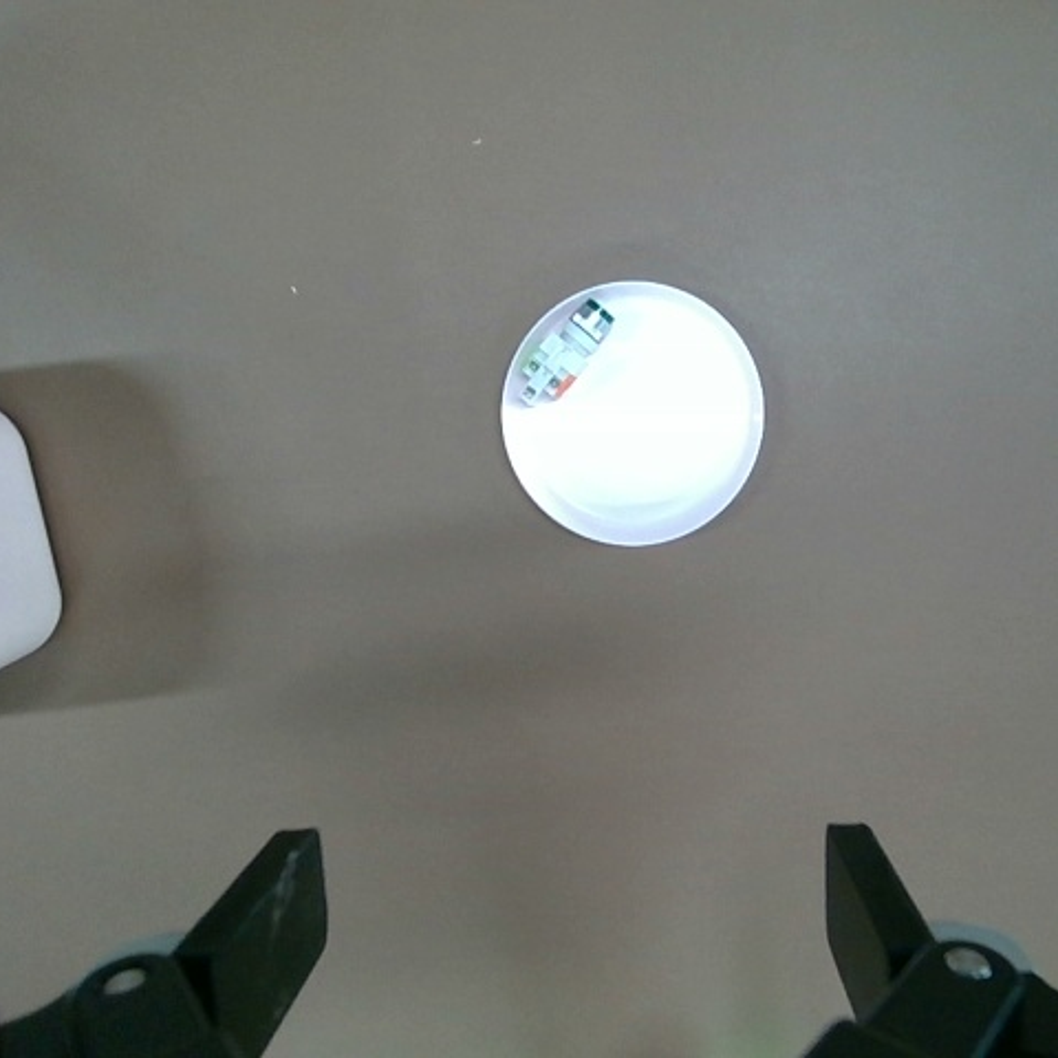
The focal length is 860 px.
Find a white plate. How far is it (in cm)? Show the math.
Location: (633, 461)
Edges: (501, 414), (763, 414)
Span in the image = 763 - 501 = 262 px
Physical span ≈ 18.5 cm
Depth = focal length * physical span / span in the image = 860 * 18.5 / 262 = 60.7 cm
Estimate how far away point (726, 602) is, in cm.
63.5
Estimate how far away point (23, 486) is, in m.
0.613
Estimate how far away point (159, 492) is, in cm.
63.5
